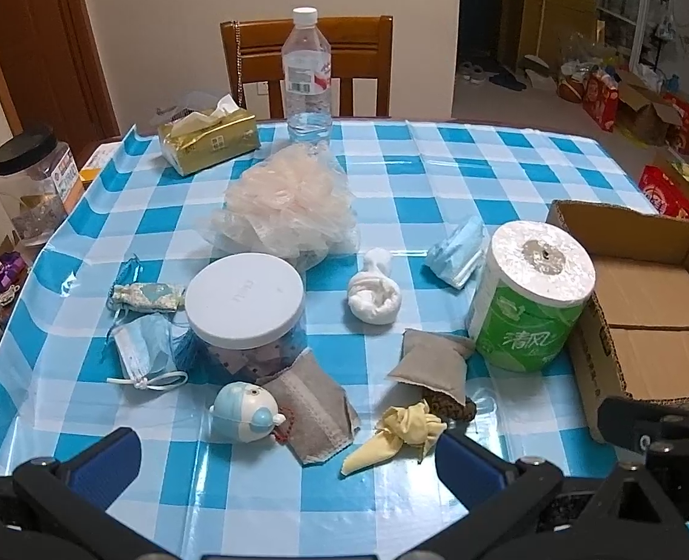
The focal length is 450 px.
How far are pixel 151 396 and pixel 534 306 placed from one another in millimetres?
337

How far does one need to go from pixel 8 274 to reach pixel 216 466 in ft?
1.29

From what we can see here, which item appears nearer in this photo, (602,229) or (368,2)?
(602,229)

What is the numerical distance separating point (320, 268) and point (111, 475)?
39.2cm

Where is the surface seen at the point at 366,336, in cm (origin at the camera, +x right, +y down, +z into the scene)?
(2.1, 5.3, 42.5)

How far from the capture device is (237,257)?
1.300 feet

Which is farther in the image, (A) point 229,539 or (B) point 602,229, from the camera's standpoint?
(B) point 602,229

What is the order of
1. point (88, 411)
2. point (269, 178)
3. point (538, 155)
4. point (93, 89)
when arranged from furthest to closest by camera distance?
point (93, 89)
point (538, 155)
point (269, 178)
point (88, 411)

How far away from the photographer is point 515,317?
1.168ft

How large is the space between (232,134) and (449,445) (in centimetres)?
61.5

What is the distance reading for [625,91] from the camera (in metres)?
2.61

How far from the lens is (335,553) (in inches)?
11.01

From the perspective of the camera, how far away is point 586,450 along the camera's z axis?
33.7 centimetres

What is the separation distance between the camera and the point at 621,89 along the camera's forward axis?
262.9cm

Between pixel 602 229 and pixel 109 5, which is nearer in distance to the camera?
pixel 602 229

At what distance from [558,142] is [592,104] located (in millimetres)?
2845

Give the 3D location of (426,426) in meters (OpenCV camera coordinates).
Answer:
(0.065, 0.111, 0.331)

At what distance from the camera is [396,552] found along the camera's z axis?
28.1cm

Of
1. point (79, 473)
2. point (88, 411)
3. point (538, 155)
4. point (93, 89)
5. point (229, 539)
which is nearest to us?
point (79, 473)

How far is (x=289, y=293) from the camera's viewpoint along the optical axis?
36.6 centimetres

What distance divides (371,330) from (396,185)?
262mm

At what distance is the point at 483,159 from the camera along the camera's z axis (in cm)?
68.6

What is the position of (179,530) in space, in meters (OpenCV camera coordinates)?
(-0.120, 0.186, 0.283)
